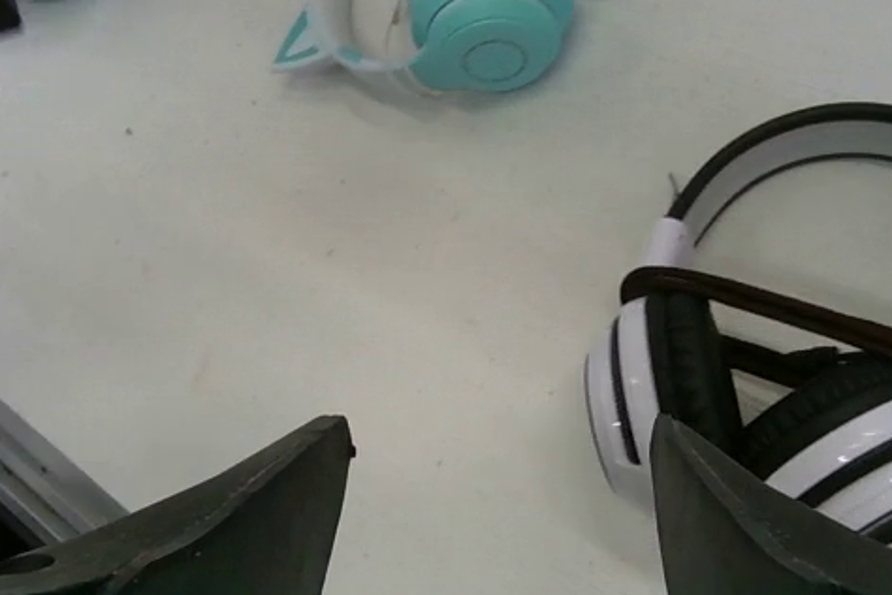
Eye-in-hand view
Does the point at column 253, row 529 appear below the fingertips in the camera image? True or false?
True.
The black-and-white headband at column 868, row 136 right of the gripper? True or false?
true
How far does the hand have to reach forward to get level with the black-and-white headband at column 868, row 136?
I'd say 8.3 in.
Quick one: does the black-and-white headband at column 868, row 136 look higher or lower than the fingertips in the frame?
In the frame, the black-and-white headband at column 868, row 136 appears higher than the fingertips.
